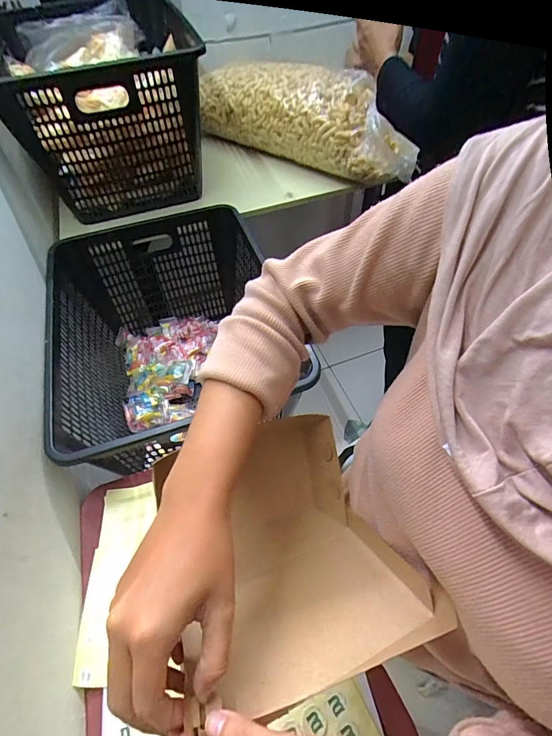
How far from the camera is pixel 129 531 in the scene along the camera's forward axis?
0.595 meters

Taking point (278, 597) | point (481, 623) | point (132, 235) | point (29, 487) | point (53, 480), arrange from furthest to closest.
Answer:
point (132, 235) → point (53, 480) → point (29, 487) → point (278, 597) → point (481, 623)

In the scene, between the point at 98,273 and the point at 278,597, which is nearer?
the point at 278,597

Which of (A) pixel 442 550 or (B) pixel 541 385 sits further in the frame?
(A) pixel 442 550

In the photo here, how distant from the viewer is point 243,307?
0.318 meters

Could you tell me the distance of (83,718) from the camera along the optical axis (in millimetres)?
457

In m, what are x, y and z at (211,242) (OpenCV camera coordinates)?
(-0.164, -0.318, 0.962)

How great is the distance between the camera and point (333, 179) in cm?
97.9

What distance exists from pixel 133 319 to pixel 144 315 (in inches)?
1.20

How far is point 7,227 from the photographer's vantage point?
27.58 inches

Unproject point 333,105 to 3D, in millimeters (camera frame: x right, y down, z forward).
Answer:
(135, -620, 900)

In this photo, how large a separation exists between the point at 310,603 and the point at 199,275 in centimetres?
88.1

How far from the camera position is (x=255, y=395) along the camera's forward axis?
0.290 m

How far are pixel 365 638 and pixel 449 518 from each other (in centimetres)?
12.1

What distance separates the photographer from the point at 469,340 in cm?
21.9

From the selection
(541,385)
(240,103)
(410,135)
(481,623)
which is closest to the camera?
(541,385)

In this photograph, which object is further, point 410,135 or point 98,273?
point 98,273

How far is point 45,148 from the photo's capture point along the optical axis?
789 mm

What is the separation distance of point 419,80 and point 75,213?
78.6 centimetres

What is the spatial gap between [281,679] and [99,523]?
0.450 metres

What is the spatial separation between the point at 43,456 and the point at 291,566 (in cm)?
39.9

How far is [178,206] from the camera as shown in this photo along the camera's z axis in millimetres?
959

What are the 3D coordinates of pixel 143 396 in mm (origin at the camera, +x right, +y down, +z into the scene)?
(-313, 67, 896)
